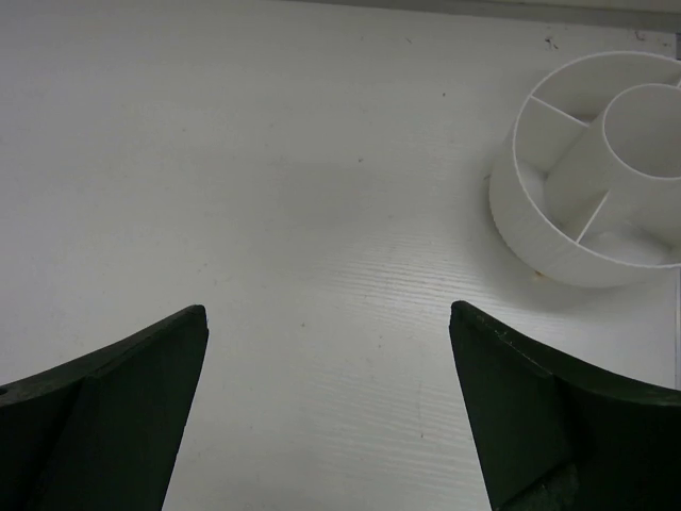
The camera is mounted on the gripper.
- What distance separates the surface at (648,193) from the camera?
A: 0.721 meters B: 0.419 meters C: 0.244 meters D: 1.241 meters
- C: 0.244 meters
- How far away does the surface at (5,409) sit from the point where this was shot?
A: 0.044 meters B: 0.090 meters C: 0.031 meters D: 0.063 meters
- D: 0.063 meters
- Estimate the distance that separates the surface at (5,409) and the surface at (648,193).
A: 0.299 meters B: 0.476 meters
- A: 0.299 meters
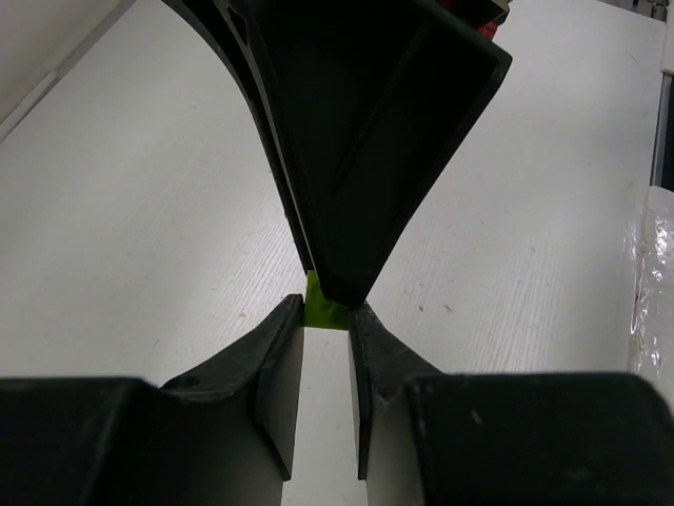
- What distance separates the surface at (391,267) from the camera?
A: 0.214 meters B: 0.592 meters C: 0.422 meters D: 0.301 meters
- C: 0.422 meters
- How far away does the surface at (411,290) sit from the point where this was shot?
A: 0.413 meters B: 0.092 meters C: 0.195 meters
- A: 0.413 meters
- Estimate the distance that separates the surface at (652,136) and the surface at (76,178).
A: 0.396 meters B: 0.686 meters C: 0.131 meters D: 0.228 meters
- B: 0.686 meters
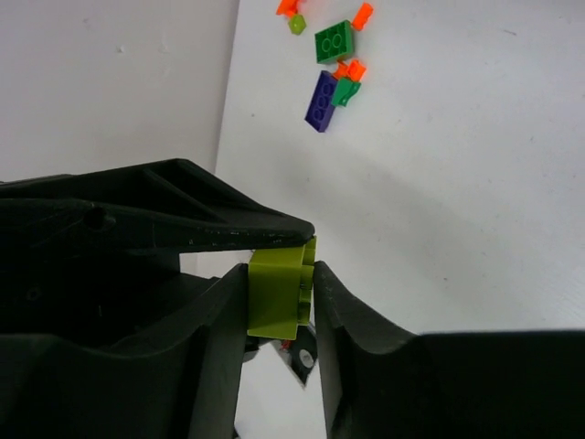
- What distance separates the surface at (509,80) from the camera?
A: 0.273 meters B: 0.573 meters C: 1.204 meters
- A: 0.273 meters
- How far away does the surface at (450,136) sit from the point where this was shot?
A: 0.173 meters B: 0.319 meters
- B: 0.319 meters
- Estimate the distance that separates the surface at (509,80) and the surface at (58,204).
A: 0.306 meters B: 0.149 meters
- A: 0.306 meters
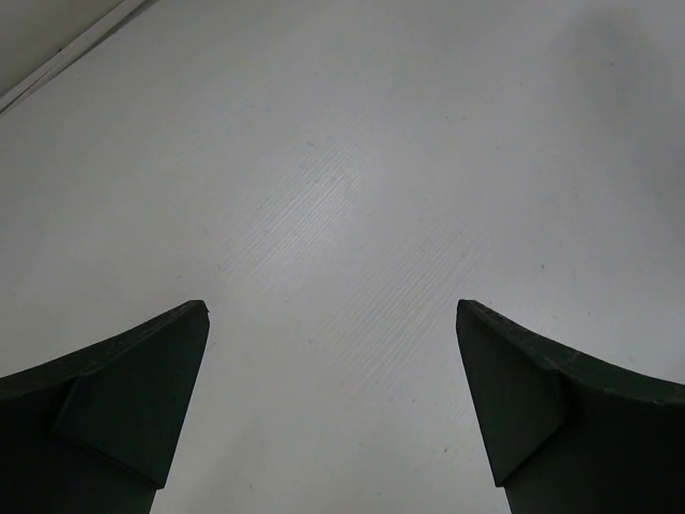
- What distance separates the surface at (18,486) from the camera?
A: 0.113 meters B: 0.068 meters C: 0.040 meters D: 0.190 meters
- B: 0.068 meters
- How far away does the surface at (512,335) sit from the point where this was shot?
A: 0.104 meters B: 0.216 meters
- A: 0.104 meters
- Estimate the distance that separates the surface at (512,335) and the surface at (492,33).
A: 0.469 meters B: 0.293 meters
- A: 0.469 meters
